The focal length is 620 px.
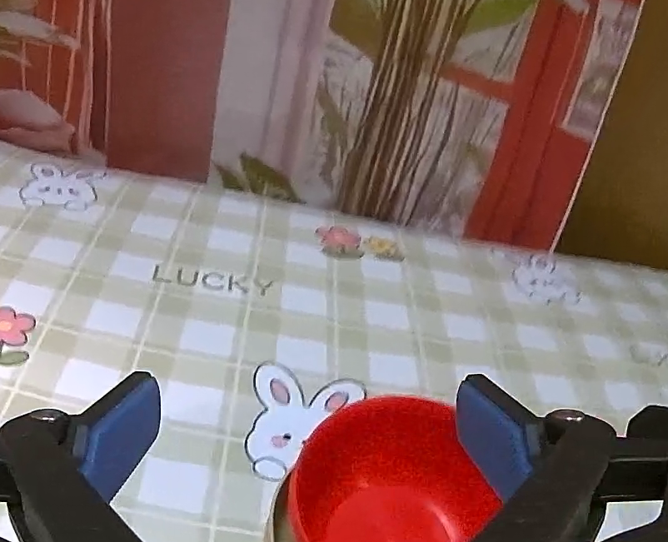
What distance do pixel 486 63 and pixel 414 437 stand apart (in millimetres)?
400

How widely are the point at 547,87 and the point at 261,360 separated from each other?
39.1 cm

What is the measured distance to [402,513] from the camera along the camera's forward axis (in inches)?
11.69

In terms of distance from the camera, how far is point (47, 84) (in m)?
0.556

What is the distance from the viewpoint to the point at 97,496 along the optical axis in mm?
74

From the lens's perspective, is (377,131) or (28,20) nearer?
(28,20)

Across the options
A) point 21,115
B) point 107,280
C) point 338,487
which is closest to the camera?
point 338,487

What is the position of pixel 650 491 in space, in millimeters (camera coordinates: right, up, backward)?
(52, -36, -88)

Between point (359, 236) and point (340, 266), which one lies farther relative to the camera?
point (359, 236)

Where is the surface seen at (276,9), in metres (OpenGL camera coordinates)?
(-0.050, 0.236, -0.526)

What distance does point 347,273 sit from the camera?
0.523 metres

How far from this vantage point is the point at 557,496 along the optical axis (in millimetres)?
77

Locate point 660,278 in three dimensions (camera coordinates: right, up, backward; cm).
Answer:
(38.0, -1.3, -65.6)

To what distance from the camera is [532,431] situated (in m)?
0.107

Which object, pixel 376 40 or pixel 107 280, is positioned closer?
pixel 107 280

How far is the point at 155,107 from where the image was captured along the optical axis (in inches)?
23.12

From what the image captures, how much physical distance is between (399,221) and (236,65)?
9.63 inches

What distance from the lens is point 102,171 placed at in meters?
0.576

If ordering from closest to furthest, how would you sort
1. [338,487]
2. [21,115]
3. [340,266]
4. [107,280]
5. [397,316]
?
[338,487] < [107,280] < [397,316] < [340,266] < [21,115]

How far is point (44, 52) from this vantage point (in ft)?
1.737

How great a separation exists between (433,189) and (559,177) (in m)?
0.138

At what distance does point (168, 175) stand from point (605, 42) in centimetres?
47.3

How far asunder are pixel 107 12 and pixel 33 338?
314 millimetres
